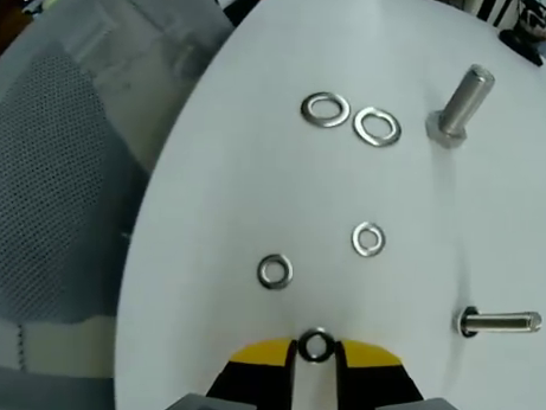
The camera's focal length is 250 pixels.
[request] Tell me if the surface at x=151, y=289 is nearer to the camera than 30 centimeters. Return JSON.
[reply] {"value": true}
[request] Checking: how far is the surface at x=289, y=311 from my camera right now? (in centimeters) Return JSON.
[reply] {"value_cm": 12.1}
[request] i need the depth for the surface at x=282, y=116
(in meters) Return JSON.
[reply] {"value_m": 0.173}
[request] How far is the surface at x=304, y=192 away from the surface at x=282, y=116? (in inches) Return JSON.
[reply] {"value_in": 2.5}
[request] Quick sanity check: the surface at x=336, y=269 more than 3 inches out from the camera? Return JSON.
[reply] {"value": true}
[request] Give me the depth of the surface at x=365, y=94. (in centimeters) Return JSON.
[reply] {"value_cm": 17.5}
